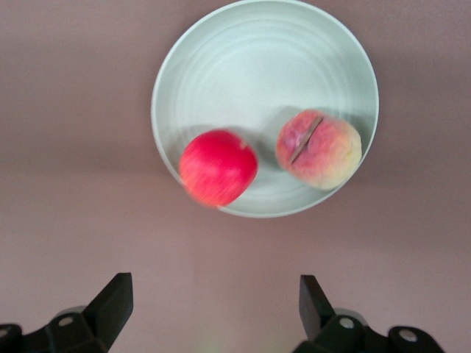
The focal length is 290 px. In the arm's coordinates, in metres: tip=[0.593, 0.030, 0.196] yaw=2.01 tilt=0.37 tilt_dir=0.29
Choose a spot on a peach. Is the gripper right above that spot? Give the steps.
Peach: at (329, 157)
Where the gripper would land: (231, 184)
Gap right in the picture ≈ 0.086 m
Gap up in the picture ≈ 0.029 m
Picture right, in the arm's axes = (cos(yaw), sin(yaw)) = (cos(2.01), sin(2.01)) = (-0.425, 0.905)
Picture up, in the arm's axes = (-sin(yaw), cos(yaw)) = (-0.905, -0.425)
Move = gap right * picture right + gap up * picture up = 0.086 * (-0.425, 0.905) + 0.029 * (-0.905, -0.425) = (-0.063, 0.066) m
New position = tip + move = (0.593, 0.030) + (-0.063, 0.066) = (0.530, 0.096) m
Length of the move = sqrt((-0.063)^2 + 0.066^2) = 0.091 m
Lined up (within 0.02 m)? 0.091 >= 0.02, so no
